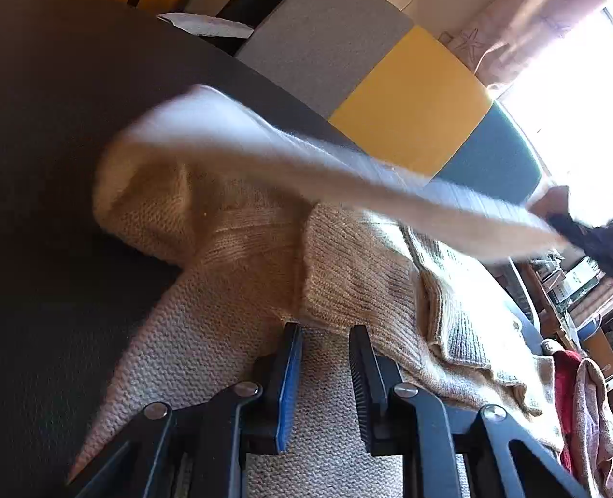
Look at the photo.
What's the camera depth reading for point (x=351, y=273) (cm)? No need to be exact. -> 15
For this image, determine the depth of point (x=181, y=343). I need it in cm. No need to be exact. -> 10
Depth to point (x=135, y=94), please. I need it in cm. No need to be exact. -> 20
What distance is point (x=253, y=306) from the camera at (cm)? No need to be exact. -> 13
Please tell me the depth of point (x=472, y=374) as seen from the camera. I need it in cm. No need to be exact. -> 16
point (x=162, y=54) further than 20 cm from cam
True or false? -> True.
